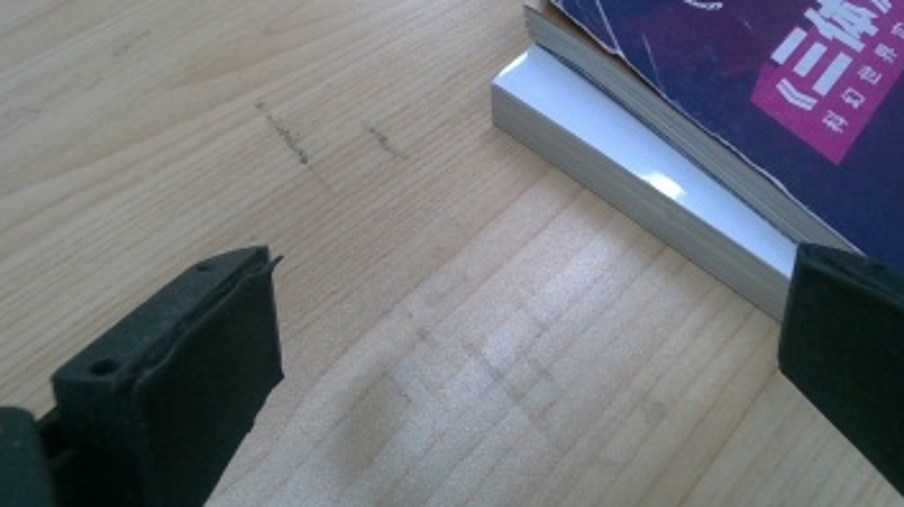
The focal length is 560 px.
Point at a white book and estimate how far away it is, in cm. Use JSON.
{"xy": [554, 111], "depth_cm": 14.1}
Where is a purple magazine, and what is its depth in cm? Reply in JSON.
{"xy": [818, 37], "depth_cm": 13.8}
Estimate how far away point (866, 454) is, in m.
0.076
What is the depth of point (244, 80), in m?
0.175
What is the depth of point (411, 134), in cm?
16.2
